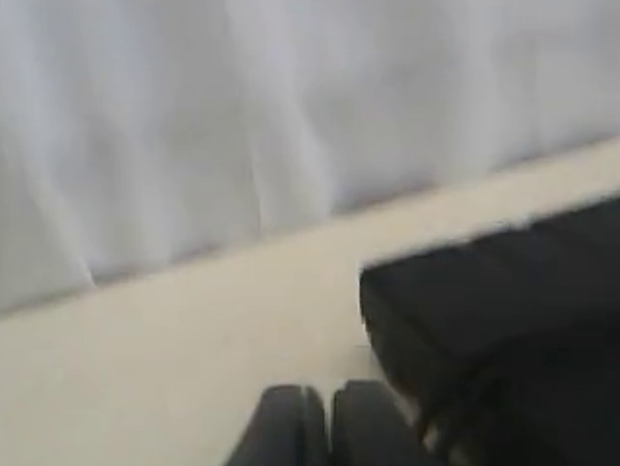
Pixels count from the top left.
Length of the straight line joining pixel <354, 433> and pixel <329, 96> in m? Format: JSON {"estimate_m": 0.608}
Work out which of pixel <619, 459> and pixel <325, 117> is closer to the camera. Format: JSON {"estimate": "pixel <619, 459>"}
Distance of pixel <461, 117> from the lens in m? Format: JSON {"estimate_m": 0.741}
Looking at this photo, what's the depth of pixel <329, 96> in m? Format: JSON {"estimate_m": 0.695}
Estimate the distance between the camera and pixel <35, 305>. Measure in m. Format: JSON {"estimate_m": 0.668}
I'm checking: pixel <354, 433> further than 0.21 meters from the camera? Format: JSON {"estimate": false}
Not the pixel distance, the real one: how far is pixel <35, 305> from pixel <325, 117> in m? Format: JSON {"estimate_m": 0.245}
Estimate how far from the lens pixel <84, 282> is. Measure in m. Format: JSON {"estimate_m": 0.676}
